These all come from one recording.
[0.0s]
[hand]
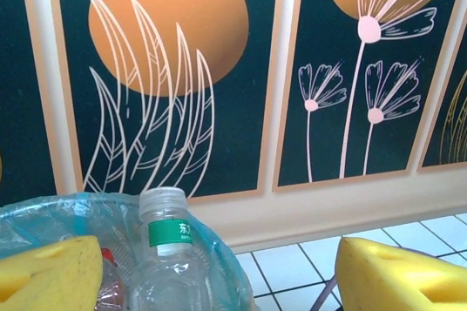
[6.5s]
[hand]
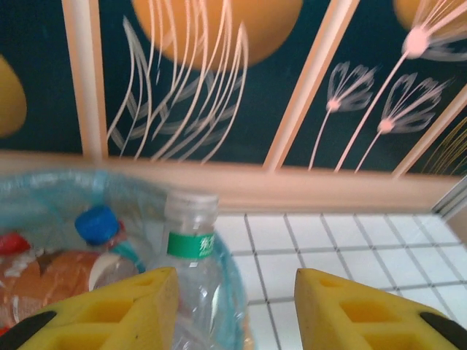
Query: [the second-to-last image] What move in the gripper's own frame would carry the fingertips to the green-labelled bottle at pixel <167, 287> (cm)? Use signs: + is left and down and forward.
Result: [3.3, 12.8, 9.1]
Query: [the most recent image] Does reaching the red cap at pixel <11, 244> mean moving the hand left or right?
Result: left
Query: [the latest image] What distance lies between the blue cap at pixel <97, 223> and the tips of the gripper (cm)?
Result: 18.5
